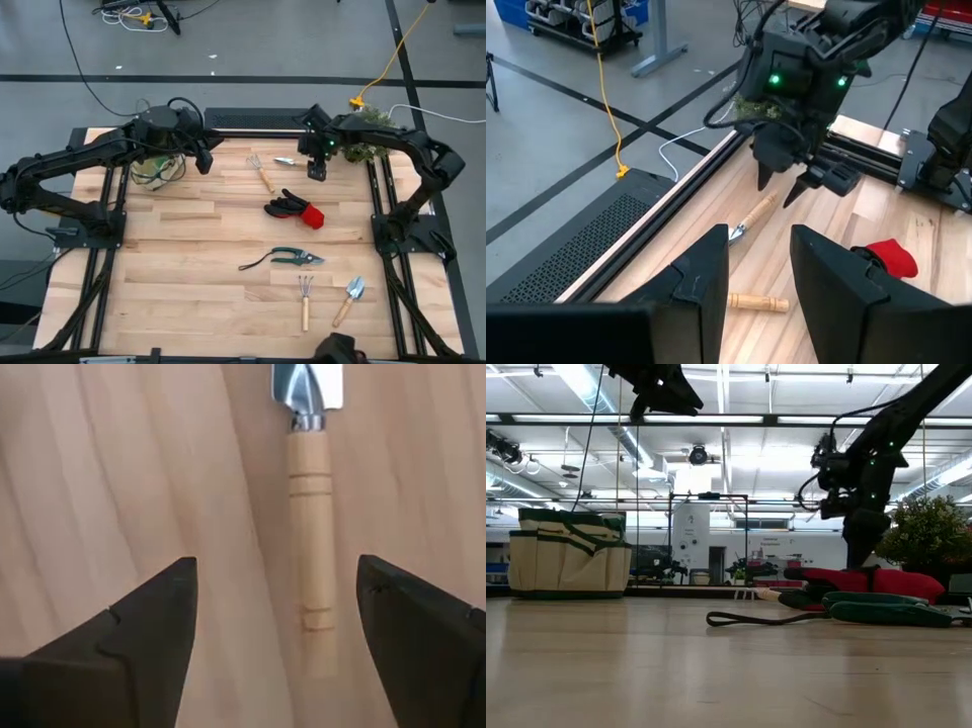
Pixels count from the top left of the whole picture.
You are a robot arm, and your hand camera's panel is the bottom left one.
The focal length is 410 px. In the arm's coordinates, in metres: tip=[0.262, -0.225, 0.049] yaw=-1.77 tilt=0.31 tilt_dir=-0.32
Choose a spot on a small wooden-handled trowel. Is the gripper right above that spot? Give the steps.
Small wooden-handled trowel: at (307, 462)
Spot straight below the gripper: (260, 540)
Error right in the image ~ 0.015 m
Error up in the image ~ 0.031 m
Image right, in the arm's axes = (cos(yaw), sin(yaw)) = (cos(-1.77), sin(-1.77)) = (-0.198, -0.980)
Image up, in the arm's axes = (-sin(yaw), cos(yaw)) = (0.980, -0.198)
Move = error right * image right + error up * image up = 0.015 * (-0.198, -0.980) + 0.031 * (0.980, -0.198) = (0.027, -0.021) m
Goal = tip + move = (0.262, -0.225) + (0.027, -0.021) = (0.289, -0.246) m
Length of the move = sqrt(0.027**2 + (-0.021)**2) = 0.034 m
Lined up (within 0.02 m)? 0.034 >= 0.02, so no
